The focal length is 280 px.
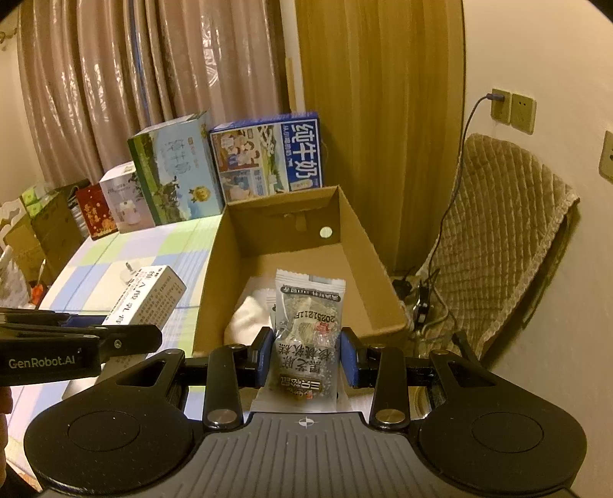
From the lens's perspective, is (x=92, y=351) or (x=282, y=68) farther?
(x=282, y=68)

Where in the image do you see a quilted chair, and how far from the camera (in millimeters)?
(501, 238), 580 millimeters

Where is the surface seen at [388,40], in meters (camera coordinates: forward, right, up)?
(0.578, 0.225, 0.607)

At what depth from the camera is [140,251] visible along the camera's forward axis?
0.650 meters

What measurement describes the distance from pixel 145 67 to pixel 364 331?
163.5 cm

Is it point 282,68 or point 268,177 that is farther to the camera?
point 282,68

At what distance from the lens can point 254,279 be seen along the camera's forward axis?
1.618ft

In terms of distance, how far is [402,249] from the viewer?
1020mm

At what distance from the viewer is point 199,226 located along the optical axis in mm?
711

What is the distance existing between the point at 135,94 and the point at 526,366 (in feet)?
6.723

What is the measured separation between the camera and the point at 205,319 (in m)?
0.308

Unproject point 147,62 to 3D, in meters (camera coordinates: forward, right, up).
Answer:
(1.080, -0.842, 1.085)

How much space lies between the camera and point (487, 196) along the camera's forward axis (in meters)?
0.628

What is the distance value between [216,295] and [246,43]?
145.5 centimetres

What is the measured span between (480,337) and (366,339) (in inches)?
22.87

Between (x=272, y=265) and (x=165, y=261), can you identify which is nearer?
(x=272, y=265)

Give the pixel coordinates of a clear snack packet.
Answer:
[308,326]

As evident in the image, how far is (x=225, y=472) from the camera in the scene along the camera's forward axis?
0.132ft

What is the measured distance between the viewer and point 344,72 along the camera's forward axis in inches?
25.07

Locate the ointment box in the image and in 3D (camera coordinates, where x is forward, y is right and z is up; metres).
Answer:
(148,299), at (0.171, -0.105, -0.023)
